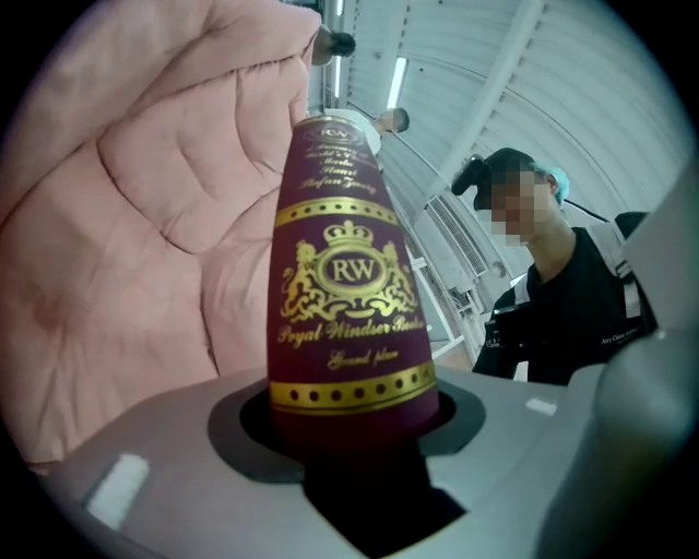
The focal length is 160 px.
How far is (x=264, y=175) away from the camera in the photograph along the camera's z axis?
40.2 cm

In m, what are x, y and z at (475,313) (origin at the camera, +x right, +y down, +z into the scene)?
(1.842, 0.503, 2.023)

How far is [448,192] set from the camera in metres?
2.13

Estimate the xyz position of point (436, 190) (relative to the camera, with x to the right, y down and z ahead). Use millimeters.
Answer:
(1375, -1401, 2228)

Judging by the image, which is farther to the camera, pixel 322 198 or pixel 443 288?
pixel 443 288

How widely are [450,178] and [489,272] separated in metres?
1.49

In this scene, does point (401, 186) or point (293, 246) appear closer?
point (293, 246)

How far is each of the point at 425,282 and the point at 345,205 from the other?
1973 millimetres

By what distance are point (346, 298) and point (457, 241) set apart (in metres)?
2.60

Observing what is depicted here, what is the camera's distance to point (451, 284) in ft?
7.80

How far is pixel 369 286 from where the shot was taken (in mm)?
63

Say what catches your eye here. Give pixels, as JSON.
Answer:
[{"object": "white ribbed ceiling", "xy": [492, 66]}]

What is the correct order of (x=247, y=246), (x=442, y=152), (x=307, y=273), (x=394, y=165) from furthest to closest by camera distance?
1. (x=394, y=165)
2. (x=442, y=152)
3. (x=247, y=246)
4. (x=307, y=273)

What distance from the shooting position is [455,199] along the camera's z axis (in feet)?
6.70

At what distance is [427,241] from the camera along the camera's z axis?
2621 mm

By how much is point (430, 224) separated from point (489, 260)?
3.421 ft

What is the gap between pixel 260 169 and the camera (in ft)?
1.25

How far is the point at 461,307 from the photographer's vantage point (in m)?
2.25
